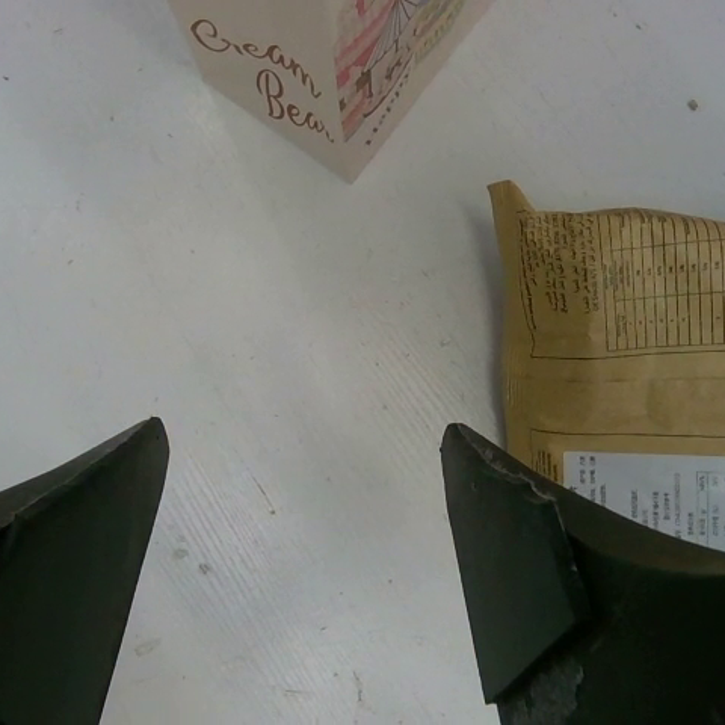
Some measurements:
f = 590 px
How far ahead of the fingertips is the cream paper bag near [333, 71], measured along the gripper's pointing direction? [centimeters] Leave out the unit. 16.3
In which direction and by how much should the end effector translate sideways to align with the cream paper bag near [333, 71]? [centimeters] right 0.7
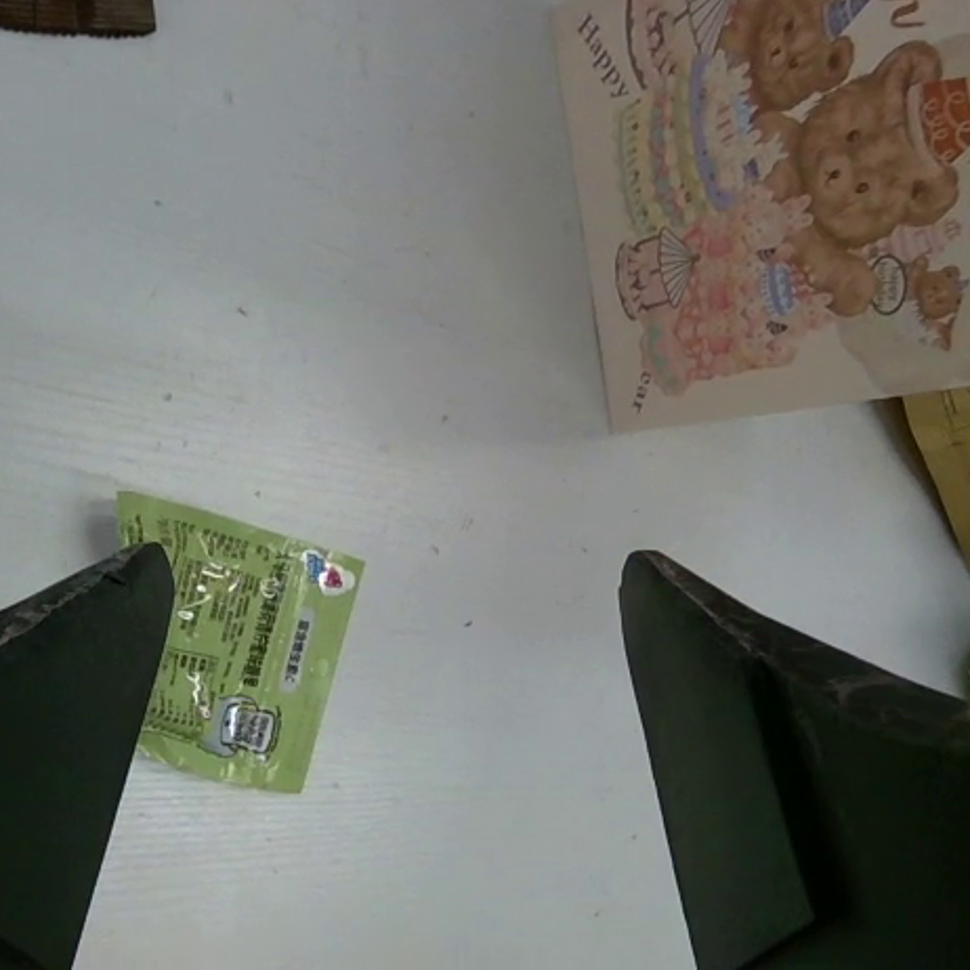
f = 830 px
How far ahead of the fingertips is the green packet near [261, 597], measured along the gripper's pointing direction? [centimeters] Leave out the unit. 7.0
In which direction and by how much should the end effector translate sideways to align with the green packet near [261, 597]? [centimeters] left 5.2
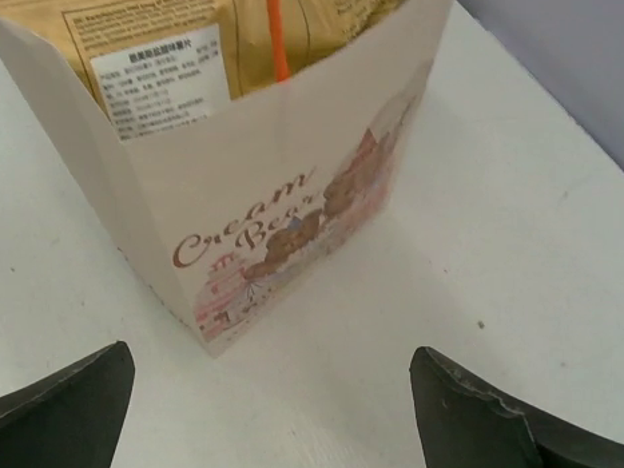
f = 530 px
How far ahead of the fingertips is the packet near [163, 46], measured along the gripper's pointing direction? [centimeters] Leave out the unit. 14.6
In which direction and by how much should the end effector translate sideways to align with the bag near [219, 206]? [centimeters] left 2.8
